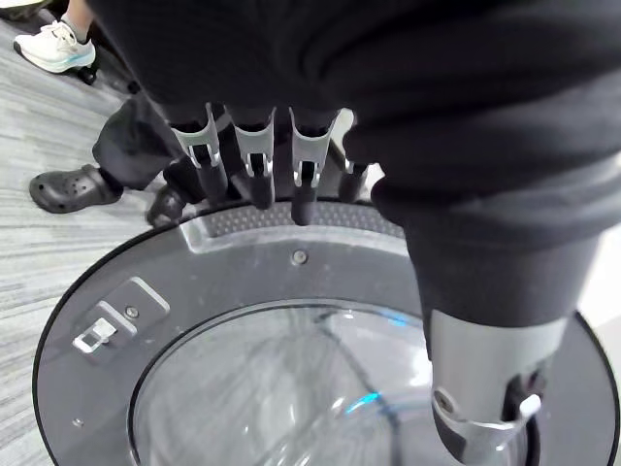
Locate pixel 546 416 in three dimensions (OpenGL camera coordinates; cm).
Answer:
(15.4, -11.8, -19.6)

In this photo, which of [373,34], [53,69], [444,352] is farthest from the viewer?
[53,69]

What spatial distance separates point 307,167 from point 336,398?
5.97 inches

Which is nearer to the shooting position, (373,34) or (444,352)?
(373,34)

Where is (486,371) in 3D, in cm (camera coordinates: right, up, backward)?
(4.7, -3.6, -8.1)

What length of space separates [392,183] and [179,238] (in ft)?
0.498

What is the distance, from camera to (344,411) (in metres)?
0.199

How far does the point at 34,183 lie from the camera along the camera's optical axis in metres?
0.686

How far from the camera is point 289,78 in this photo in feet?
0.219

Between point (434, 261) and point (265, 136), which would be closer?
point (434, 261)

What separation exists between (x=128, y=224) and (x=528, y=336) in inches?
38.22

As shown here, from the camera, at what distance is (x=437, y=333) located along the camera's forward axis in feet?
0.292

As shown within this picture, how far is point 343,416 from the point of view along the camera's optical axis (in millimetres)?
200

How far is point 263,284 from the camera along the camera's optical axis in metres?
0.176

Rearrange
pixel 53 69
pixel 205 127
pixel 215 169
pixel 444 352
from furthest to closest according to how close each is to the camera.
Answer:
pixel 53 69
pixel 215 169
pixel 205 127
pixel 444 352

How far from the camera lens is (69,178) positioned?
738 mm

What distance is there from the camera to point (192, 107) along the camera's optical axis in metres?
0.089

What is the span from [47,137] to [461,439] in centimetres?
112.4

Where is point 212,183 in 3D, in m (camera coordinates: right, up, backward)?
(-0.059, 0.033, -0.164)

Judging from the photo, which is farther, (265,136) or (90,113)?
(90,113)

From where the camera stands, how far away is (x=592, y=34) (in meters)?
0.040

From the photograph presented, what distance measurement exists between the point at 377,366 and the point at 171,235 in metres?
0.155

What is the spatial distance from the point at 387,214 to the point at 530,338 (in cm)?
4.7
